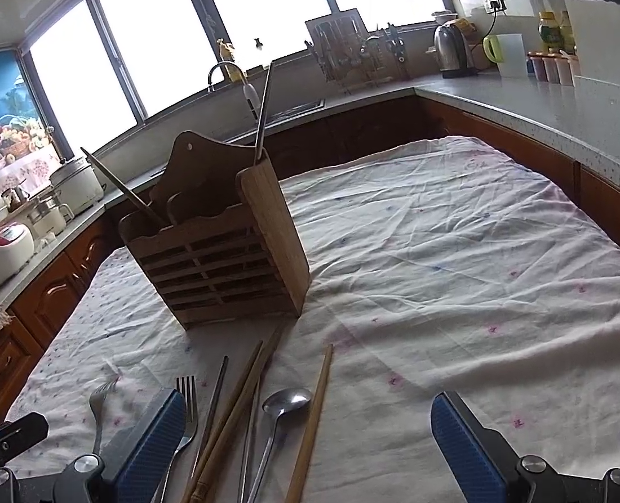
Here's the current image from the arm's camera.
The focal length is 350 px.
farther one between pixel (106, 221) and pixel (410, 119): pixel (106, 221)
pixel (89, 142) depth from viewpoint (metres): 1.83
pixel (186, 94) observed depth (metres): 1.71
